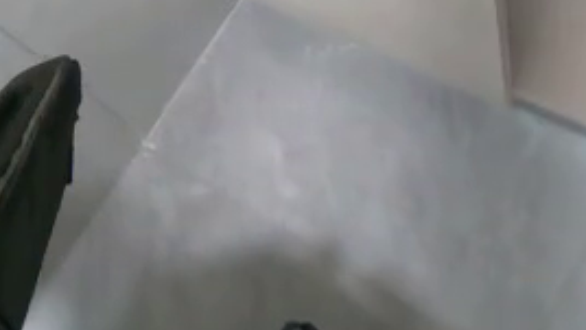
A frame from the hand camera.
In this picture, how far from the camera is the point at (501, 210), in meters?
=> The camera is 0.832 m from the point at (501, 210).
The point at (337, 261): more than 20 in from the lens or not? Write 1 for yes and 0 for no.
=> 1
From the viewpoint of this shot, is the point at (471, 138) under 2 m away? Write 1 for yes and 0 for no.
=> 1
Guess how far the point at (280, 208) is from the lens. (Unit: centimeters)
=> It's 91.1 cm away.
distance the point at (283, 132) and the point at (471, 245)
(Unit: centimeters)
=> It comes to 28.2 cm.
